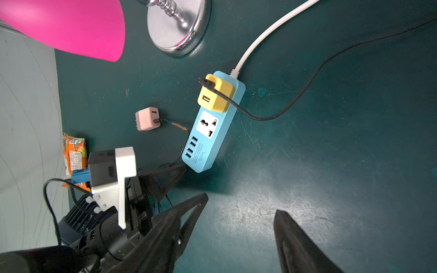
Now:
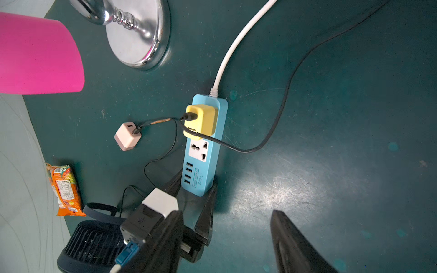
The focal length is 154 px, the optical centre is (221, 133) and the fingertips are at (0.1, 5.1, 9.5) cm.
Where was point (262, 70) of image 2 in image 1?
[296, 70]
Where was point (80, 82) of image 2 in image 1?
[118, 51]
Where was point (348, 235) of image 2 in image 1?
[370, 265]
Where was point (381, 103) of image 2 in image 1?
[429, 122]
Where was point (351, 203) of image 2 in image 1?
[379, 230]
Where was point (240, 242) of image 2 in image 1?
[242, 249]
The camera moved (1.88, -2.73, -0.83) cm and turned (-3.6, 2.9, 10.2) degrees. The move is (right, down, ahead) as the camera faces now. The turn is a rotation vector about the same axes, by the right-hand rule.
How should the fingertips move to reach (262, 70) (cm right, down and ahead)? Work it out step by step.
Same point in image 1: (296, 70)
Lens distortion: small
Without the rotation = (296, 70) rotated by (3.6, -2.9, -10.2) degrees = (276, 48)
Shift in y = 48 - 70 = -22 px
Pixels from centre = 48 - 133 = -85 px
Depth = (focal length × move down - pixels from centre × move ahead) / shift = (154 × (-2.73) - (-85) × (-0.83)) / (-22) = (-420.42 - 70.55) / (-22) = -490.97 / (-22) = 22.3 cm
Right of the camera ≈ 5.9 cm
Down from the camera ≈ -8.6 cm
From the fingertips = (right, down, depth) - fingertips = (5.9, -8.6, 22.3) - (0.1, 5.1, 9.5) = (5.8, -13.7, 12.8) cm
Is that point where the fingertips would close? no
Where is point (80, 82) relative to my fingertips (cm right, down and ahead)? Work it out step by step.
Same point in image 1: (118, 51)
Lens distortion: small
Without the rotation = (118, 51) rotated by (3.6, -2.9, -10.2) degrees = (88, 57)
Shift in y = 57 - 82 = -25 px
Pixels from centre = 57 - 133 = -76 px
Depth = (focal length × move down - pixels from centre × move ahead) / shift = (154 × (-2.73) - (-76) × (-0.83)) / (-25) = (-420.42 - 63.08) / (-25) = -483.5 / (-25) = 19.3 cm
Right of the camera ≈ -17.8 cm
Down from the camera ≈ -6.0 cm
From the fingertips = (right, down, depth) - fingertips = (-17.8, -6.0, 19.3) - (0.1, 5.1, 9.5) = (-17.9, -11.1, 9.8) cm
Is that point where the fingertips would close? no
